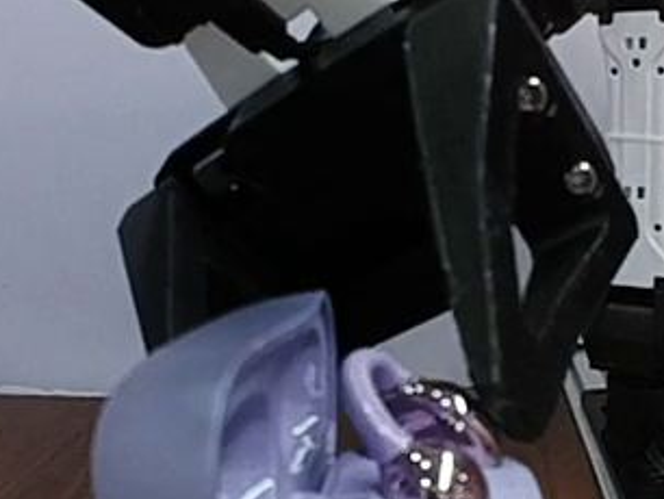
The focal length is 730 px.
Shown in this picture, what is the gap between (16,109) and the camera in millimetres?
769

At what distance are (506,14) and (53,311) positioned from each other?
79.5 centimetres

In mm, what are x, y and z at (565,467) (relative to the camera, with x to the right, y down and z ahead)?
(179, 172, 533)

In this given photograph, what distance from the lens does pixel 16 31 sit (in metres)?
0.748

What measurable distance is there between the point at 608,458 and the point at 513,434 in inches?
18.91

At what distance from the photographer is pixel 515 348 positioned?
100mm

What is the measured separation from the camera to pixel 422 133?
12.0cm

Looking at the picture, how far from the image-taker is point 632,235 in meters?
0.143

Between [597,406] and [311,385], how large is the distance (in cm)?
57.7

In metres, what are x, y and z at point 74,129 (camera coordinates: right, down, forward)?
(-0.284, -0.129, 0.763)

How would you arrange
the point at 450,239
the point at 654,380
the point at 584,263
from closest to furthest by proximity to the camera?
the point at 450,239, the point at 584,263, the point at 654,380

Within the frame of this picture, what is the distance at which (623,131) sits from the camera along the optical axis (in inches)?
18.32

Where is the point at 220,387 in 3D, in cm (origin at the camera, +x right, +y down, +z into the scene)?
(-1.0, 1.2, 6.5)

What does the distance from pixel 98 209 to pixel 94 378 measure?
204 millimetres

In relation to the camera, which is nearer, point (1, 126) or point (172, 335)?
point (172, 335)

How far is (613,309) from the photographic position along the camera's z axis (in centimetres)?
48.4

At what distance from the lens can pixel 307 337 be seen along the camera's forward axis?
0.295ft

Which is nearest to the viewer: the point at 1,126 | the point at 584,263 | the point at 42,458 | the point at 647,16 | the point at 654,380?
the point at 584,263

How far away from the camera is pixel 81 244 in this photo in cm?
79.5

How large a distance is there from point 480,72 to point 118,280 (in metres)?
0.733

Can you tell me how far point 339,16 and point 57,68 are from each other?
679mm

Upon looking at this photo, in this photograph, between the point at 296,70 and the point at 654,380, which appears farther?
the point at 654,380

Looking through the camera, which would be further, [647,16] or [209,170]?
[647,16]
